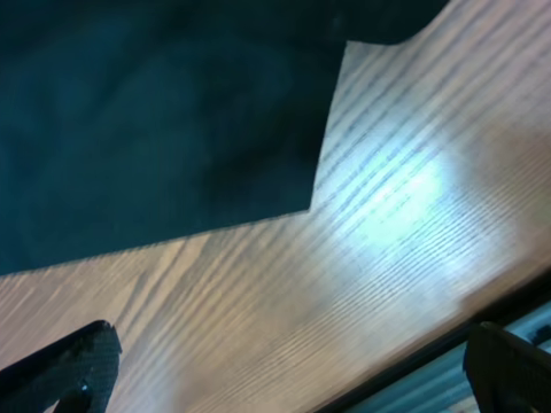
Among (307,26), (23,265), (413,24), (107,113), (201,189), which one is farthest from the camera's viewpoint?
(23,265)

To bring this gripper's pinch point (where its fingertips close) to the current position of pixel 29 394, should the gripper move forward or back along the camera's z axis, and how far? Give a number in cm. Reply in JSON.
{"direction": "back", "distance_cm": 2.9}

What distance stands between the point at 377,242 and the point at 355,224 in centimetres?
2.2

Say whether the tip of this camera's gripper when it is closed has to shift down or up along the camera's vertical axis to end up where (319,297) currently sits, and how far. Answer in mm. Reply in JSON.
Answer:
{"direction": "down", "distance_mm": 32}

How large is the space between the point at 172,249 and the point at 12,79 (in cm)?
12.9

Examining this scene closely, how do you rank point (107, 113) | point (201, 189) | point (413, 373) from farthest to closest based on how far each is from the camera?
1. point (413, 373)
2. point (201, 189)
3. point (107, 113)

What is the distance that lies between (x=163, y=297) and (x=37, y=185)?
0.112m

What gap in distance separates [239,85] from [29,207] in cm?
14.8

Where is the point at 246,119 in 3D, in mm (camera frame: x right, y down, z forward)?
(-16, -47, 203)

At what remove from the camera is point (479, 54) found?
18.7cm

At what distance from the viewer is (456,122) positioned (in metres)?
0.205

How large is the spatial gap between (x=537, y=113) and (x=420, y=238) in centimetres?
9.9

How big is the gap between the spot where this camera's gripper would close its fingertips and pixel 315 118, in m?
0.135

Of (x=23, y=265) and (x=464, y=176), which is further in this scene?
(x=23, y=265)

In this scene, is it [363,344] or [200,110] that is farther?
[363,344]

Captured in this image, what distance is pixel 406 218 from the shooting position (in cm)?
23.7

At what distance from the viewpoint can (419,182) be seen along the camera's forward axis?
0.224 meters

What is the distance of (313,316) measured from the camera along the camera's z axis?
28.1 centimetres

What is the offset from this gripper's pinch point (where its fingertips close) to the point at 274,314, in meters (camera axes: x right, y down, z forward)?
(-0.004, 0.047, 0.187)

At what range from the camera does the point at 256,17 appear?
6.96 inches

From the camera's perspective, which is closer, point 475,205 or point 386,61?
point 386,61

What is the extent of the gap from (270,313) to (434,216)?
138mm

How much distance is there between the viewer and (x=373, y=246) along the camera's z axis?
0.814ft

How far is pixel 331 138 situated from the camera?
0.213 meters

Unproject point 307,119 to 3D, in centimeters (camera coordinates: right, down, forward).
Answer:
(1.7, -4.7, 20.0)

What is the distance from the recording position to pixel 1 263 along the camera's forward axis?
0.252m

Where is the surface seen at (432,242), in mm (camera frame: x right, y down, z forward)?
(105, 24, 245)
